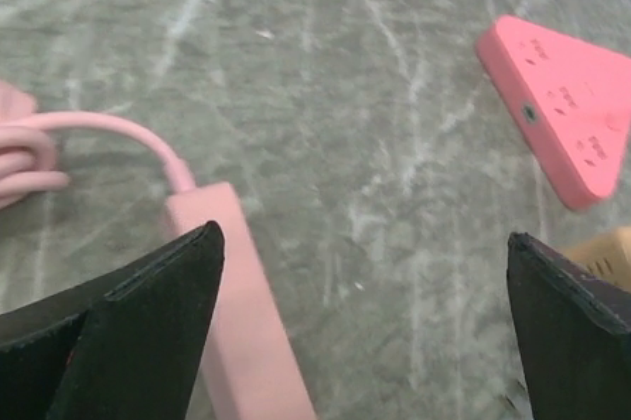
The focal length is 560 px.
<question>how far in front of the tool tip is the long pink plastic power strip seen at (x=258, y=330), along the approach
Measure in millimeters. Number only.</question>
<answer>8</answer>
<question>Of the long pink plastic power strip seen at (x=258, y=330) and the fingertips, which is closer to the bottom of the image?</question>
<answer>the long pink plastic power strip seen at (x=258, y=330)</answer>
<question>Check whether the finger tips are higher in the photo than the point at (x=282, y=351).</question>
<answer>yes</answer>
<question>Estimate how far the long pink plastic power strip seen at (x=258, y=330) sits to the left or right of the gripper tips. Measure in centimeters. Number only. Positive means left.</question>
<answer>4.3</answer>
